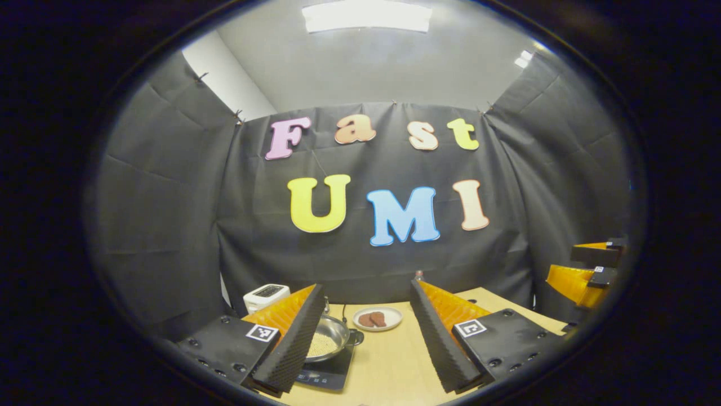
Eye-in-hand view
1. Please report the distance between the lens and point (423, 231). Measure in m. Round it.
That's 0.91 m.
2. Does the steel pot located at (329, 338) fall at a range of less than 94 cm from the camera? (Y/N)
Y
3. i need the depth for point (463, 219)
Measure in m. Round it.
0.89 m, roughly.
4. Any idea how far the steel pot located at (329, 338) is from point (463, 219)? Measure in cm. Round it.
approx 92 cm
